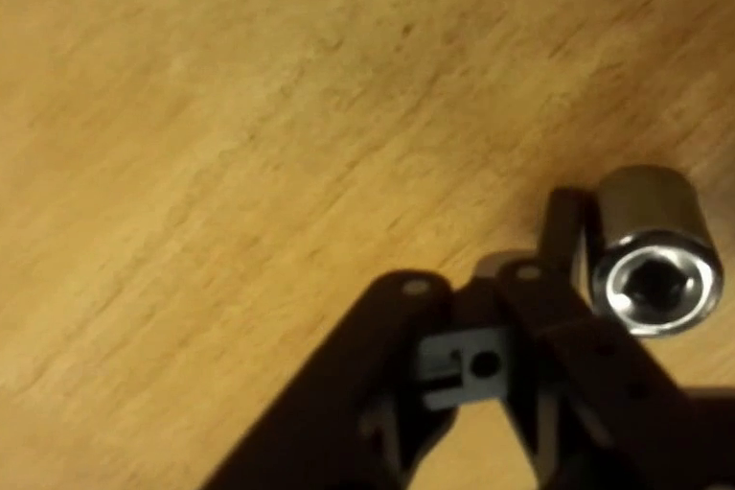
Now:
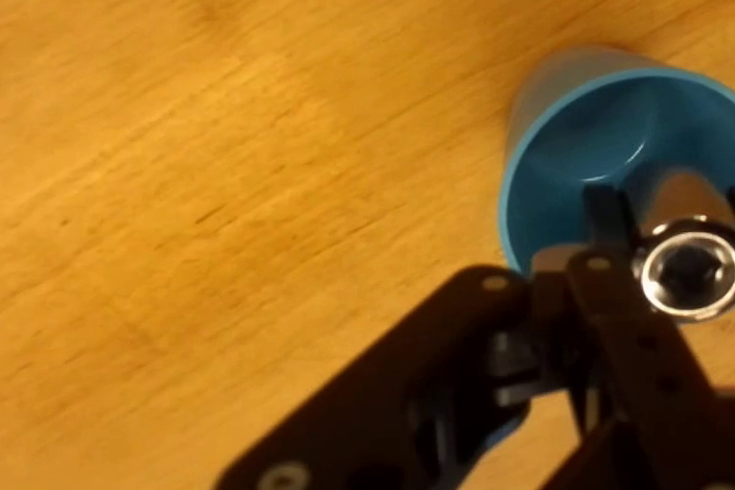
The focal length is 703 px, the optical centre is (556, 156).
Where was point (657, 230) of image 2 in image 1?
moved
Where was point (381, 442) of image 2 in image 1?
on the gripper
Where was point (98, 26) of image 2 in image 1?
out of view
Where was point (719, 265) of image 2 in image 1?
moved
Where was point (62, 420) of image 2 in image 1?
hidden
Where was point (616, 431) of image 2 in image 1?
on the gripper
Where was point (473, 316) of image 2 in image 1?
on the gripper
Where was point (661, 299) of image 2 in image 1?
moved
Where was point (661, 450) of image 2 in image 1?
on the gripper
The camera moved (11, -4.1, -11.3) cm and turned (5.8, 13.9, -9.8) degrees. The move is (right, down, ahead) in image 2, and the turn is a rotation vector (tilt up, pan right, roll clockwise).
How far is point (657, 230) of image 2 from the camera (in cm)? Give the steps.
In image 1: it moved, so can't triangulate
Estimated depth ≈ 14.4 cm
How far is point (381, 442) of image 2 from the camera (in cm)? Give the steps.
In image 1: it moves with the camera, so can't triangulate
Estimated depth ≈ 8.4 cm
